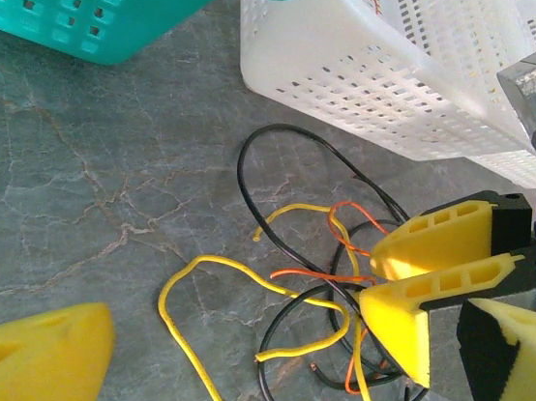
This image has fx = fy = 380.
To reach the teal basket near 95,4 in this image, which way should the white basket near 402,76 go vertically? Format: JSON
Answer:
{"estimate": "up"}
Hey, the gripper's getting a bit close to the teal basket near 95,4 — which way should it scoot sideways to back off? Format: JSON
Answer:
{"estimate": "right"}
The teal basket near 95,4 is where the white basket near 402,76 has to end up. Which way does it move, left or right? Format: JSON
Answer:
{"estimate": "left"}
